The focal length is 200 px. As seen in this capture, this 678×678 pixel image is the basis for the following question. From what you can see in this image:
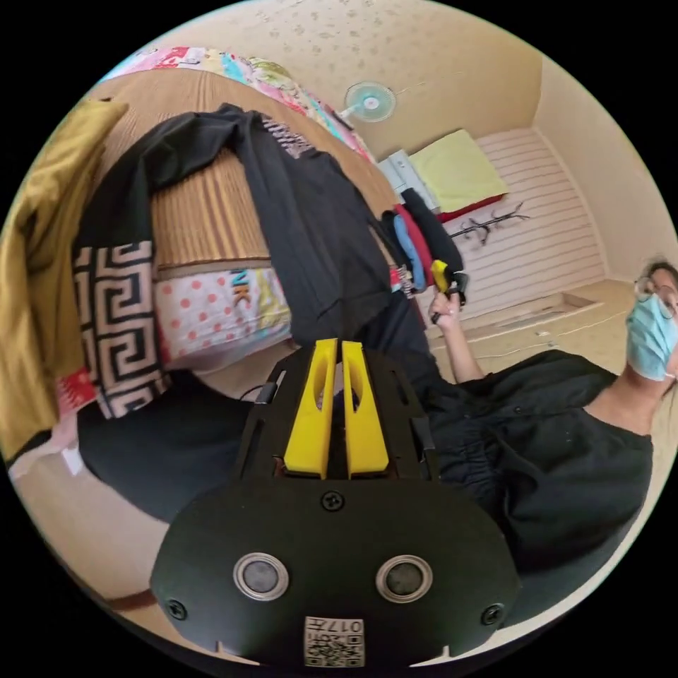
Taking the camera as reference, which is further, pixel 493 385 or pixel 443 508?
pixel 493 385

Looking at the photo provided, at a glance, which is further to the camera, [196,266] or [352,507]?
[196,266]

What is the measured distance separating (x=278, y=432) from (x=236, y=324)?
200 mm

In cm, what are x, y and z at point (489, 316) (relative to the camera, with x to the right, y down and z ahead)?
(189.6, -39.1, 213.2)

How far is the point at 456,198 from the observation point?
1.588 metres

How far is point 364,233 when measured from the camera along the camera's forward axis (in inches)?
18.79

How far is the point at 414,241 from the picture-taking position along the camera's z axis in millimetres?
727

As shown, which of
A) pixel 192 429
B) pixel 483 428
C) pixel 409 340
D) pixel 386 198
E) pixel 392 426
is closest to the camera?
pixel 392 426

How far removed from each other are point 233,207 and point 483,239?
264.4 centimetres

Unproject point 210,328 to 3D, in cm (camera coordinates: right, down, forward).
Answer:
(-14.7, -2.1, 19.4)

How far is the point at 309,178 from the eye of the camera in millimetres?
334

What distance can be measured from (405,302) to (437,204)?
185.0 cm

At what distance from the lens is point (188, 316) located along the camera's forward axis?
16.8cm

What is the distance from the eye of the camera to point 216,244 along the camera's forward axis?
0.189 m

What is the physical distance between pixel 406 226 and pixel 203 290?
2.633 ft

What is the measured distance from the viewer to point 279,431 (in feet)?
0.230

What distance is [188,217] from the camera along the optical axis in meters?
0.162

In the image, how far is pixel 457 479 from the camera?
269 mm

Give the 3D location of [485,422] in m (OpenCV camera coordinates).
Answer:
(0.282, 0.148, 0.316)

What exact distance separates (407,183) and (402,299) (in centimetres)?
192.7

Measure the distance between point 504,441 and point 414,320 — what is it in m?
0.471

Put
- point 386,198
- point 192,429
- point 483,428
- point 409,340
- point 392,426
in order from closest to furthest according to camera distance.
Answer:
point 392,426, point 192,429, point 483,428, point 409,340, point 386,198

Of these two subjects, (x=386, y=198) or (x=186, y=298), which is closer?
(x=186, y=298)
